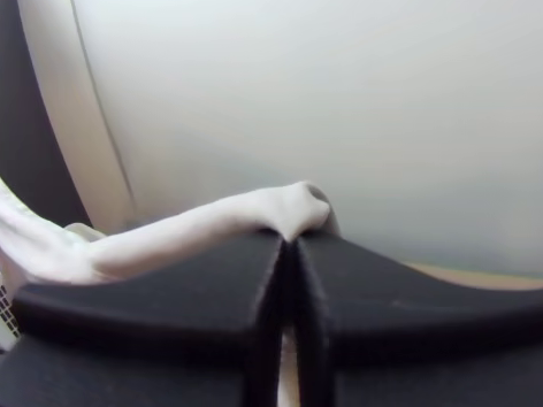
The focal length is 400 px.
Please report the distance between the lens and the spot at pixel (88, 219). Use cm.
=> 188.0cm from the camera.
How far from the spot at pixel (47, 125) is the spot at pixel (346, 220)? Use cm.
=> They're about 147.7cm apart.
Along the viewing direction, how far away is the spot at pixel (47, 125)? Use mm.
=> Around 1638mm.
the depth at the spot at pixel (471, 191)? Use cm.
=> 72.0cm or so.
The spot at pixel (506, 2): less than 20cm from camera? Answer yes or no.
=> No
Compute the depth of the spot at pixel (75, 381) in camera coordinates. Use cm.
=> Close to 3.7cm.
